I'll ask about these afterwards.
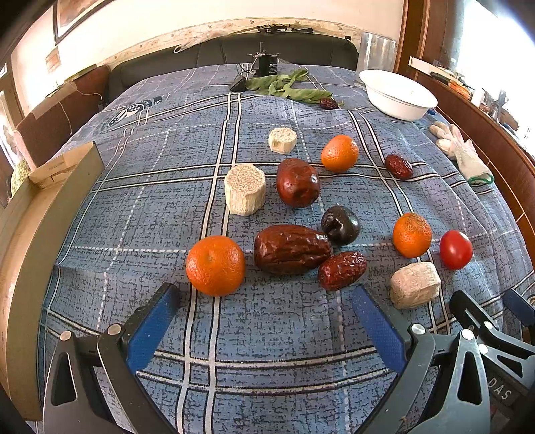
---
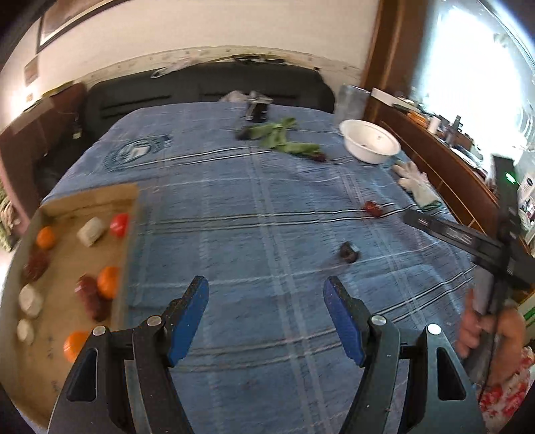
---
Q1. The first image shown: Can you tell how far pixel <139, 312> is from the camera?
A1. Approximately 2.9 inches.

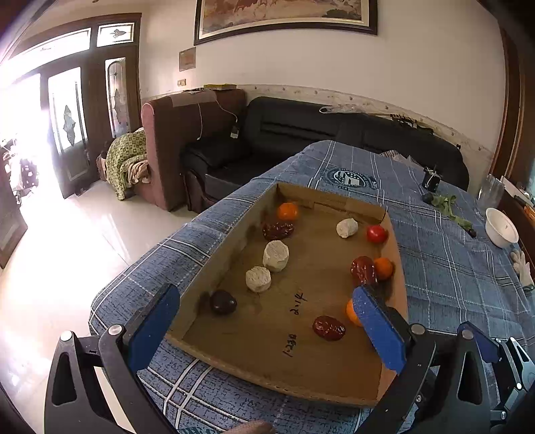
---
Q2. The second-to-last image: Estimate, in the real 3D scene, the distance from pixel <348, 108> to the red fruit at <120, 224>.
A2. I get 22.4 inches.

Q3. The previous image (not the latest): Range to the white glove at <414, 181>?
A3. About 13.6 inches.

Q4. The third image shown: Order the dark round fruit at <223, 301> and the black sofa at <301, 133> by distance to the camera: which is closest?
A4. The dark round fruit.

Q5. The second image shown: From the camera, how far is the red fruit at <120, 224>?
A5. 7.4 inches, roughly.

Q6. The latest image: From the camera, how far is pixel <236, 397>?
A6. The depth is 4.6 inches.

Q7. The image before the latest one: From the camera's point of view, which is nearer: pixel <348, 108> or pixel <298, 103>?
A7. Pixel <348, 108> is the nearer one.

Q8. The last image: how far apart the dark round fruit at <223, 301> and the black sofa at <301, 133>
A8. I get 57.5 inches.

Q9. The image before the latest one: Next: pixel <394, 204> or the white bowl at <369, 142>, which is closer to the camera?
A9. That's pixel <394, 204>.

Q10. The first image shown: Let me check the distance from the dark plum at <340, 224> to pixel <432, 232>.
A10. Straight line: 3.9 inches.

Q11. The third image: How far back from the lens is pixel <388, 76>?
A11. The depth is 41.0 inches.

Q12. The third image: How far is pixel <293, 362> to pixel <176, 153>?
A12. 59.5 inches or so.

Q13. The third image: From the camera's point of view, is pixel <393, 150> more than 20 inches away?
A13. yep

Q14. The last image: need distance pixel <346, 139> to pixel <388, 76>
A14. Best guess: 26.8 inches.

